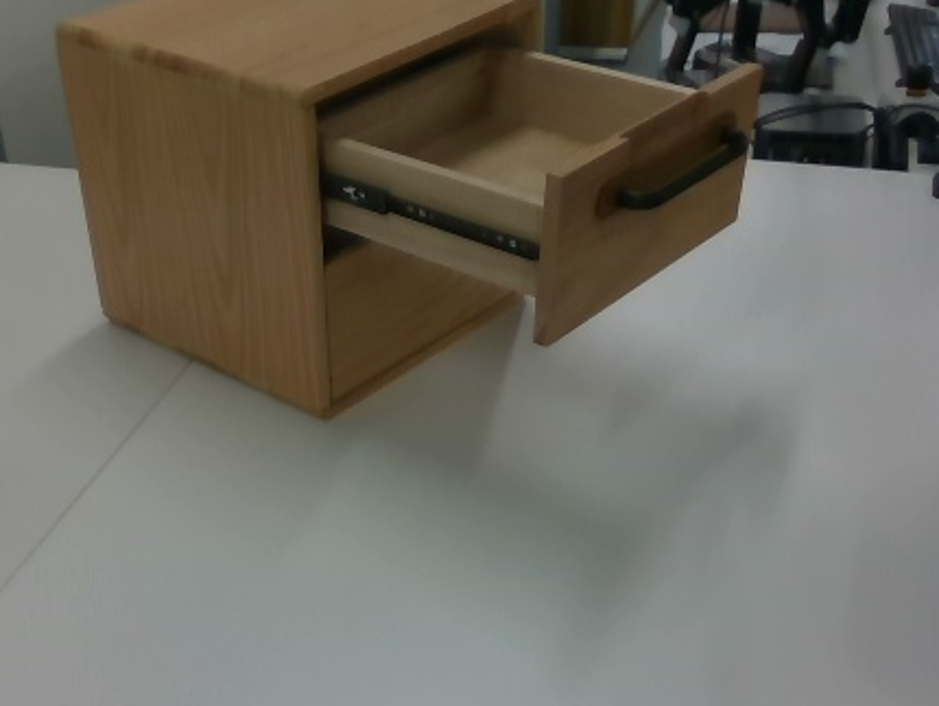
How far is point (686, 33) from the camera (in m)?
0.992
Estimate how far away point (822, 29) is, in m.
0.985
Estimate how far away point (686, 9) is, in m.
0.982
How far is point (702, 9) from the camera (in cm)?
97.6
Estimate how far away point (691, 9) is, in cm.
97.7
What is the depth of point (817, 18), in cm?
97.8
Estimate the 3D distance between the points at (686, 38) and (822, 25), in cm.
9.8
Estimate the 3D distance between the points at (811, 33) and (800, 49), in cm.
2.1
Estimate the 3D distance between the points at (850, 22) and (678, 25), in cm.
12.4
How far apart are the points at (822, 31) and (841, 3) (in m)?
0.027
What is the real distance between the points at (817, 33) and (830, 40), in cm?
1.6
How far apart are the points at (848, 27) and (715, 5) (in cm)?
10.3
